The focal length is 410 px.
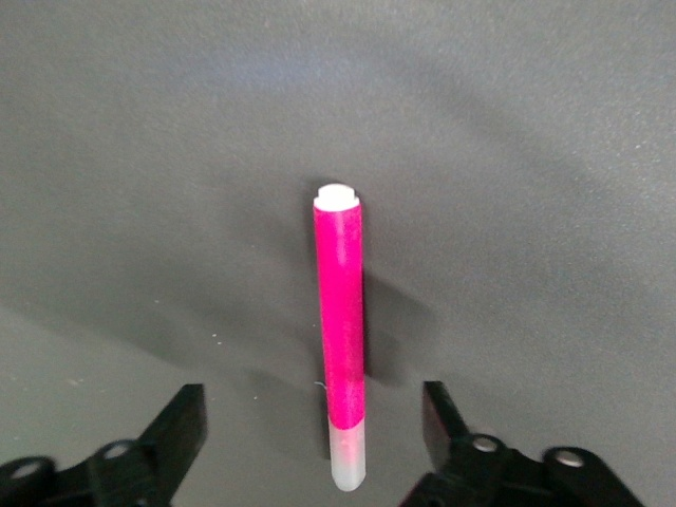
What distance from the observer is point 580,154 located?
0.124 m

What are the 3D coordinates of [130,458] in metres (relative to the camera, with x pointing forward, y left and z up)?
(0.103, 0.054, -0.051)

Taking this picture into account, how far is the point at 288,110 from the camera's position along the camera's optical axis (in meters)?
0.132

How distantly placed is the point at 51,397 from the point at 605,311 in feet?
0.812

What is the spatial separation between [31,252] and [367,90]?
0.152 metres

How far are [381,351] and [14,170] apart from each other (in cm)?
15.8

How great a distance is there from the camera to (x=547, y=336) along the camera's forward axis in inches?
5.87

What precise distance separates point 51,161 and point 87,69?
3.9cm

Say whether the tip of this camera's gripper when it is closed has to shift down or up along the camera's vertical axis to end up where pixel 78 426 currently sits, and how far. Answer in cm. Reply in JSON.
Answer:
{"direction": "down", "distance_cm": 2.3}

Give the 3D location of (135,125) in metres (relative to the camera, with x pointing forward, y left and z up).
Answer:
(0.141, 0.071, 0.046)

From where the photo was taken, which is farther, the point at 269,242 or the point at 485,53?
the point at 269,242

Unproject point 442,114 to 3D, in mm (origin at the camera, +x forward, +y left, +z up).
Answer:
(126, -31, 44)

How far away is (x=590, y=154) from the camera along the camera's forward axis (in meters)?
0.124

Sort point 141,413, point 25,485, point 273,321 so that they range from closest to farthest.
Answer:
point 25,485, point 273,321, point 141,413

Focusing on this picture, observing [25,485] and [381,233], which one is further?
[381,233]

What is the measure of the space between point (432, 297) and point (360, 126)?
65mm

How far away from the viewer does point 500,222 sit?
0.136 m

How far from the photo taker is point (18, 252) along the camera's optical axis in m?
0.169

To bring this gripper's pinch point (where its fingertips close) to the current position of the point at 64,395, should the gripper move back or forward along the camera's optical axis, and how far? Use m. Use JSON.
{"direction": "forward", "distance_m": 0.034}

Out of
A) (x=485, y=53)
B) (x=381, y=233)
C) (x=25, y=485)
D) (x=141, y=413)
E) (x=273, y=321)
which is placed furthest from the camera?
(x=141, y=413)

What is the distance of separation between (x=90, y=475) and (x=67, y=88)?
0.123 m

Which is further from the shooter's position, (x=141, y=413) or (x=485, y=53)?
(x=141, y=413)

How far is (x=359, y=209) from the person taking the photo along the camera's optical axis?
0.446 ft

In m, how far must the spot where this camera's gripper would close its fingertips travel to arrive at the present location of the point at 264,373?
0.028

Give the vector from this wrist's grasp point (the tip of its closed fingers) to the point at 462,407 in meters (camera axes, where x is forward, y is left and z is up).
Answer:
(0.002, -0.060, 0.001)

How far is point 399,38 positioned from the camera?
0.120 m

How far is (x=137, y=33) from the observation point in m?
0.130
